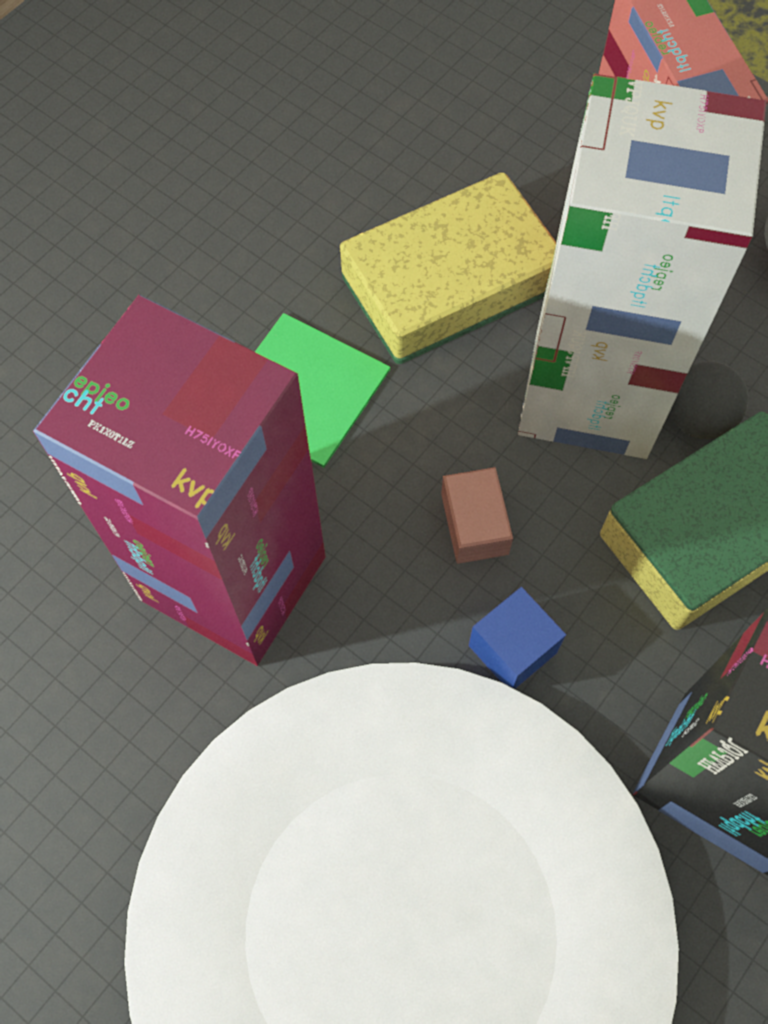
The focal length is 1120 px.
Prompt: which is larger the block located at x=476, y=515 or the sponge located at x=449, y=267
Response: I'd go with the sponge.

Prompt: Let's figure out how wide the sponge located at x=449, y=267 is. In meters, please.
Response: Roughly 0.078 m.

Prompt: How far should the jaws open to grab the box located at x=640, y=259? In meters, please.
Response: Just about 0.075 m.

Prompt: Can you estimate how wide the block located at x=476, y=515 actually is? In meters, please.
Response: About 0.031 m across.

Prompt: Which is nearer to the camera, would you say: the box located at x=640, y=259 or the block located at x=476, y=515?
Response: That's the box.

